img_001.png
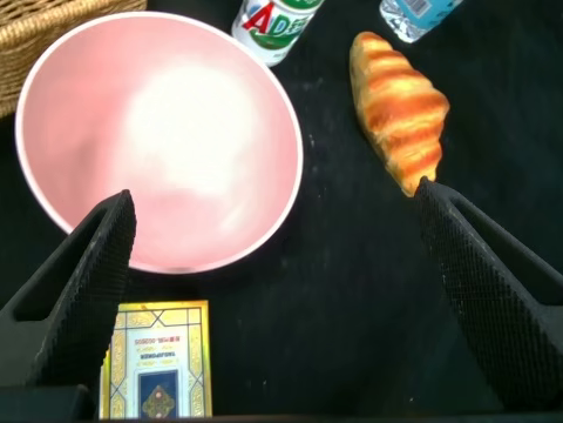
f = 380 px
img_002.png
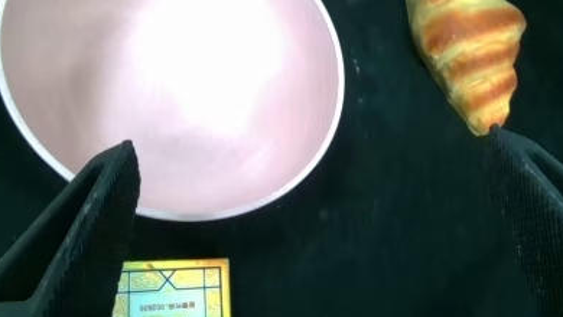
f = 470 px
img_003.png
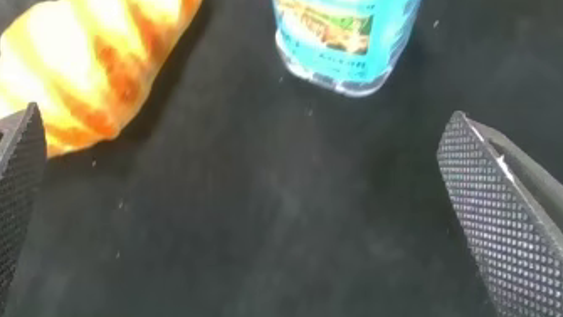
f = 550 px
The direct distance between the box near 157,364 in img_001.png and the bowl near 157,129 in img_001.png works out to 149 mm.
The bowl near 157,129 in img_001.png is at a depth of 251 mm.
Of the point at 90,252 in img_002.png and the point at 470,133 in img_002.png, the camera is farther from the point at 470,133 in img_002.png.
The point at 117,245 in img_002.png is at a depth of 99 mm.
